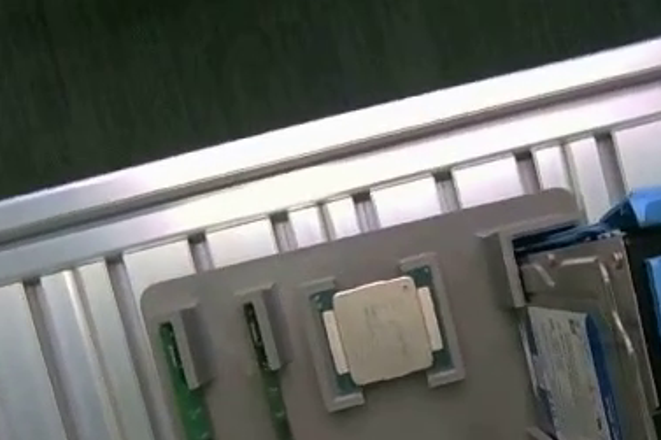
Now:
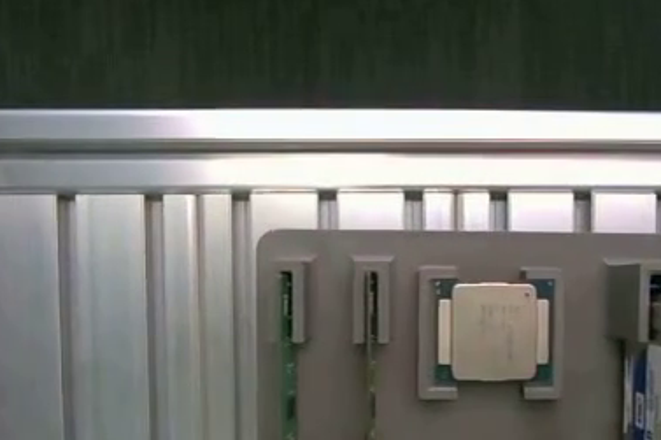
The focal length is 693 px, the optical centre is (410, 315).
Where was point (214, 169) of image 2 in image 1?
[83, 240]
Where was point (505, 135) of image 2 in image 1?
[353, 137]
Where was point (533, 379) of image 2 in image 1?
[434, 366]
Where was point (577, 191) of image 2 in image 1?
[438, 173]
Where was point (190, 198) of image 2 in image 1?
[67, 274]
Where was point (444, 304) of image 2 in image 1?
[328, 315]
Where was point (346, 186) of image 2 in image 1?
[213, 225]
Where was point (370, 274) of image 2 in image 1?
[246, 306]
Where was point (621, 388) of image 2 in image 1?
[523, 353]
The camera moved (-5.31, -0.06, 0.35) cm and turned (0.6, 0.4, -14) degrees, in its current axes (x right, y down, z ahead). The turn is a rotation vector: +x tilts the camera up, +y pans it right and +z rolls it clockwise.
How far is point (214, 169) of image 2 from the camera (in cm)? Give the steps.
Match in image 1: (83, 240)
Lens distortion: small
Without the rotation = (83, 240) rotated by (-0.6, -0.4, 14) degrees = (105, 169)
Shift in x = 105 - 214 = -109 px
Pixels from centre = 105 - 410 = -305 px
Depth = (focal length * move right - pixels from centre * move ahead) / shift = (693 * (-5.31) - (-305) * 0.35) / (-109) = (-3679.83 - (-106.75)) / (-109) = -3573.08 / (-109) = 32.8 cm
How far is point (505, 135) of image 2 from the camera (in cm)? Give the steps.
Match in image 1: (353, 137)
Lens distortion: small
Without the rotation = (353, 137) rotated by (-0.6, -0.4, 14) degrees = (392, 136)
Shift in x = 392 - 505 = -113 px
Pixels from centre = 392 - 410 = -18 px
Depth = (focal length * move right - pixels from centre * move ahead) / shift = (693 * (-5.31) - (-18) * 0.35) / (-113) = (-3679.83 - (-6.3)) / (-113) = -3673.53 / (-113) = 32.5 cm
